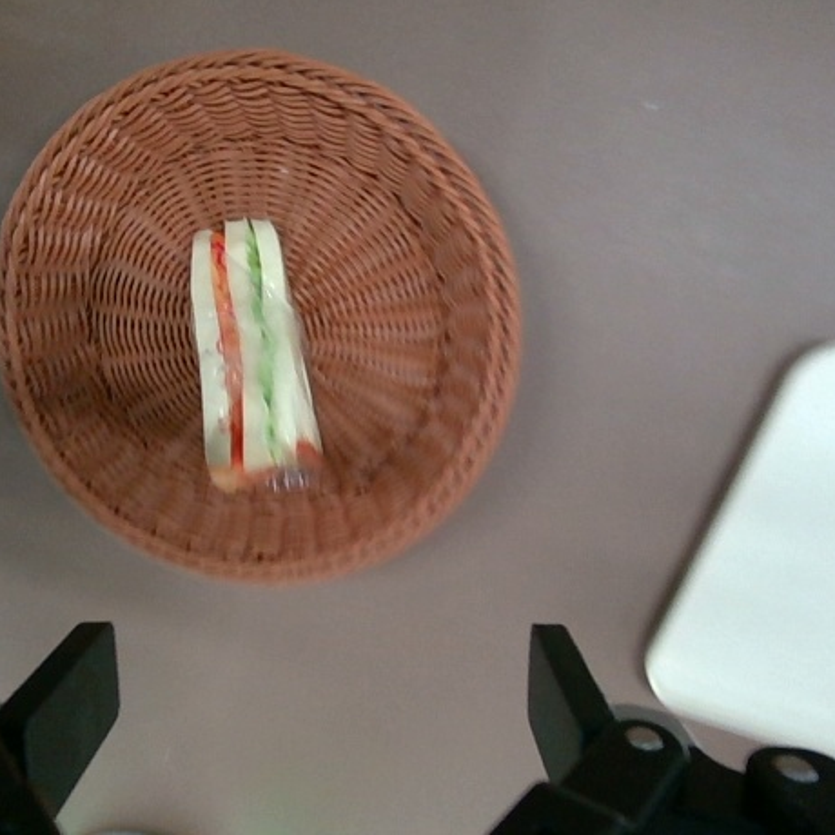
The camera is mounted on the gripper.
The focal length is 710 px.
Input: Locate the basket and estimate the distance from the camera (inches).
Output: 412,180, 14.8 inches
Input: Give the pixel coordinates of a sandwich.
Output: 251,356
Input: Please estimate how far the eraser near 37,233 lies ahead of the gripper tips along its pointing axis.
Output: not in frame
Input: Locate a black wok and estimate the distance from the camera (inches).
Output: can't see any black wok
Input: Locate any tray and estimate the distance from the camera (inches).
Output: 830,563, 17.9 inches
